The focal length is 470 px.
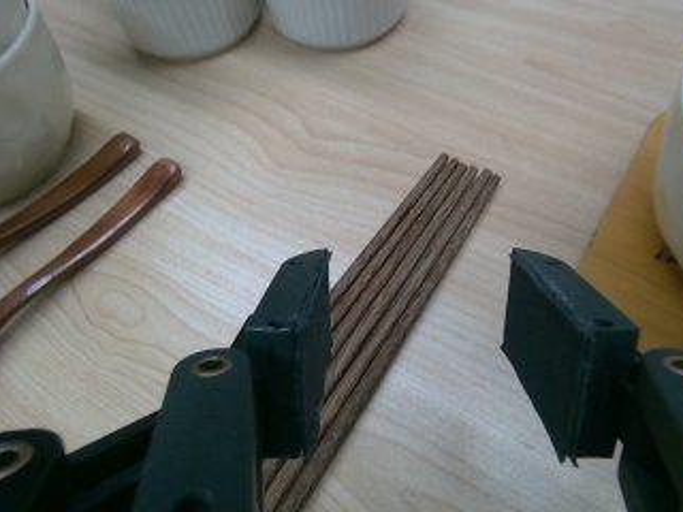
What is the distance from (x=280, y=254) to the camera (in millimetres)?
202

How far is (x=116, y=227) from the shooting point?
216 millimetres

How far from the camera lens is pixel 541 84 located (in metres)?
0.240

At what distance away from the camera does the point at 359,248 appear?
0.199m

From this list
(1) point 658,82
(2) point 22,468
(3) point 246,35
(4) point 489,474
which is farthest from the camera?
(3) point 246,35

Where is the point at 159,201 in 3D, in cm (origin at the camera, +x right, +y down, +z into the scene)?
(-8.5, -2.6, 22.6)

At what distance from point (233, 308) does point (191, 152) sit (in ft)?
0.315

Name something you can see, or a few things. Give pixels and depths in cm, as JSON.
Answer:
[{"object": "wooden spoons", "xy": [54, 272], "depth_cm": 20.3}, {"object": "table", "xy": [282, 118], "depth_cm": 24.9}]

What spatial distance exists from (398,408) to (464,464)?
0.092ft

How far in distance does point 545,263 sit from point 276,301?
0.055m

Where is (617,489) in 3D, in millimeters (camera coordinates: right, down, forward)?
(87, 74, 138)

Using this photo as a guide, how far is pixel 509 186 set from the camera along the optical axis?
0.206 meters

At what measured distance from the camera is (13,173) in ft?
0.727

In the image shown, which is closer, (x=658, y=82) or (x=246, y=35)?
(x=658, y=82)

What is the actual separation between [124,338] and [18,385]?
41 millimetres

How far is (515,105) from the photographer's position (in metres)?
0.233

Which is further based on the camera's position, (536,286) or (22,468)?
(536,286)

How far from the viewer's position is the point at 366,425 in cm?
16.0
